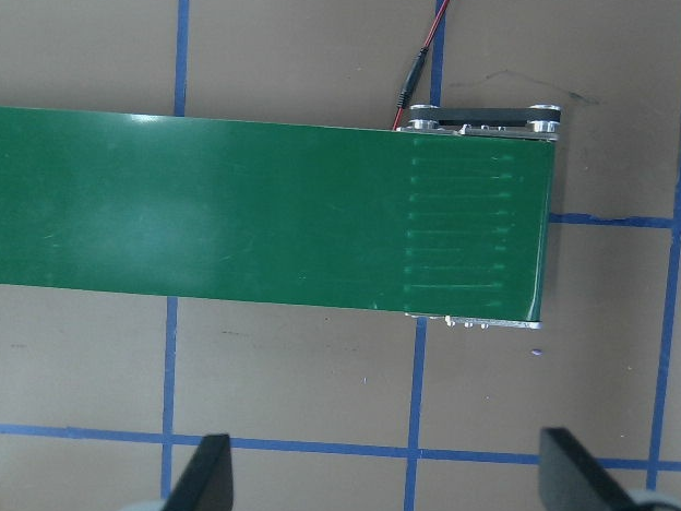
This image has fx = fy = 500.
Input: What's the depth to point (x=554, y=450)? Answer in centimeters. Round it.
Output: about 13 centimetres
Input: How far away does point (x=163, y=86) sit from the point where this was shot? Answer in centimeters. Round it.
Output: about 48 centimetres
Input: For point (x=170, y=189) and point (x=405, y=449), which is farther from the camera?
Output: point (x=405, y=449)
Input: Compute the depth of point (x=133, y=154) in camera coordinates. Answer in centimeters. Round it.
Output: about 42 centimetres
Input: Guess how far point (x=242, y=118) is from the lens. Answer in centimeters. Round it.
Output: about 48 centimetres
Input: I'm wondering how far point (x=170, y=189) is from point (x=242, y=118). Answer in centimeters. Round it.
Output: about 11 centimetres
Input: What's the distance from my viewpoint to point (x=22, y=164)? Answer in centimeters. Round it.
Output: about 42 centimetres
